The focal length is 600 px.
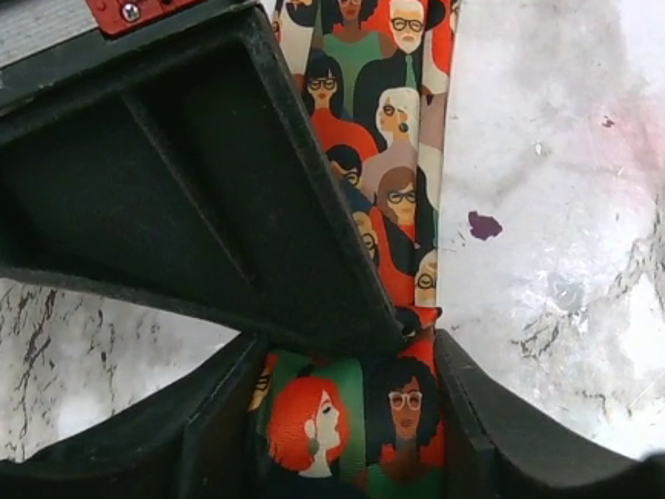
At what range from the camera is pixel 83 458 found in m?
0.069

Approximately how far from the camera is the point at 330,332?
130mm

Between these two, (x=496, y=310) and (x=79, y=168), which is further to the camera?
(x=496, y=310)

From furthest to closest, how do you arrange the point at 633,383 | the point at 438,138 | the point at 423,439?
1. the point at 438,138
2. the point at 633,383
3. the point at 423,439

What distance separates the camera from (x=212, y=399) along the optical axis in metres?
0.095

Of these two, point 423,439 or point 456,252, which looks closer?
point 423,439

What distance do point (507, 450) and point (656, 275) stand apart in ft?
0.352

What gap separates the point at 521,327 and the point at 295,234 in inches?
2.69

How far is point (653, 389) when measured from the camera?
0.145m

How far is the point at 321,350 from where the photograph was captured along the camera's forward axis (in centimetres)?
13.1

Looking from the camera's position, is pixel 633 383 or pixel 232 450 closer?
pixel 232 450

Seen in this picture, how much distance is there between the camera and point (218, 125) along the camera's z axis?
107 mm

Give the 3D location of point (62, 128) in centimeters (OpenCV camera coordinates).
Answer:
(-4.6, -2.0, 10.5)

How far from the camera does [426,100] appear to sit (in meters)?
0.169

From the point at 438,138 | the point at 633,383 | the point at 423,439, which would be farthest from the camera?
the point at 438,138

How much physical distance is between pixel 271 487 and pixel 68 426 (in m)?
0.063

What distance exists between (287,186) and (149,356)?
0.068 meters

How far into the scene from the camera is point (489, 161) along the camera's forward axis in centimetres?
16.8

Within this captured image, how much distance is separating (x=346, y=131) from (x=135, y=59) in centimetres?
7.4

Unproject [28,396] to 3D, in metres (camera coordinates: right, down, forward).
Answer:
(-0.076, 0.037, 0.154)

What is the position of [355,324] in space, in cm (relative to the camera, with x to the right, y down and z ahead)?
(0.5, 1.6, 13.0)

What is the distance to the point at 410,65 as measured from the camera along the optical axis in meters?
0.163

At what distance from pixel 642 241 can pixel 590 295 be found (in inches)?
0.87
